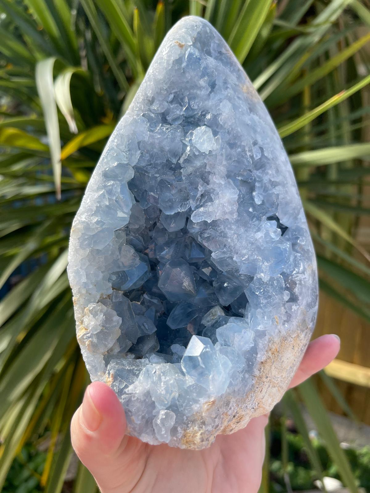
distance camera to the spot at [119, 278] (inches) = 8.5
sensor-to-pale blue crystal located at [192, 250] distance (inches) = 8.7
the spot at [210, 84] depth (from camera) (inches) = 8.5
lens-to-spot at [196, 210] distance (inches) = 8.3
the spot at [126, 199] range from camera (inches) = 8.1
